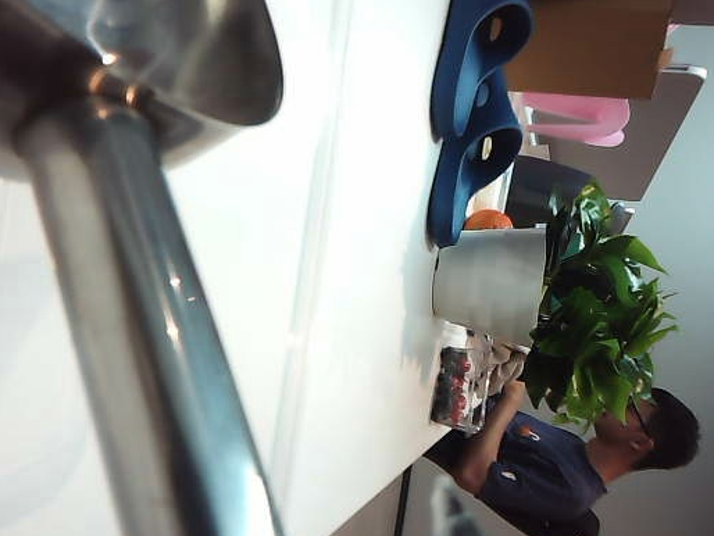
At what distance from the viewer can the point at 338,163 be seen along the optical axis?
0.439 meters

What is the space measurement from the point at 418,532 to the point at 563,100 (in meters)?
3.315

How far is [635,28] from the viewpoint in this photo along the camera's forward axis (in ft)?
2.521

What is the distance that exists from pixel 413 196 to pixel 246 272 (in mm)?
328

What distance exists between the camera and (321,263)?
1.433 feet

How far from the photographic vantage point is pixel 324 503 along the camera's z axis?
51.1 centimetres

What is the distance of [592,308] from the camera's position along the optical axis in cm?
64.7

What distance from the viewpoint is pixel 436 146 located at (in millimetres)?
706

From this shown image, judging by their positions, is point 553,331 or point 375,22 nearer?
point 375,22

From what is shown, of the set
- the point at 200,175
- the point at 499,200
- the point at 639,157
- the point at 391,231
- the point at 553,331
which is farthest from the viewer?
the point at 639,157

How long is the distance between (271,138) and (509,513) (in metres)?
1.611

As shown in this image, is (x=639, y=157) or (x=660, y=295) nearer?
(x=660, y=295)

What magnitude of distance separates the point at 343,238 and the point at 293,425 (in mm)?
140

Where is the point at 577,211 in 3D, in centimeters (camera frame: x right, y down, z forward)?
(23.7, -6.0, 66.6)

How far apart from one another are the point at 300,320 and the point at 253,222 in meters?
0.097

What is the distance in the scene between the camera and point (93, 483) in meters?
0.252

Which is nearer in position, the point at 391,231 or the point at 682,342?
the point at 391,231

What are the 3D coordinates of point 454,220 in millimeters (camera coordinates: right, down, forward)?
(112, -55, 712)

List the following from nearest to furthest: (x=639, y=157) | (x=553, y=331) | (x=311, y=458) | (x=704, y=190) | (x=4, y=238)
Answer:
(x=4, y=238) < (x=311, y=458) < (x=553, y=331) < (x=639, y=157) < (x=704, y=190)

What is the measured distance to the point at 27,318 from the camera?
214 mm

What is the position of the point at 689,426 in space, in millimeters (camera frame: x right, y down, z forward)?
(854, 408, 1587)

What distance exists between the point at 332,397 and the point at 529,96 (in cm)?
77.4

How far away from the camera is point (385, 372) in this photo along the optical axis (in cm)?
63.2
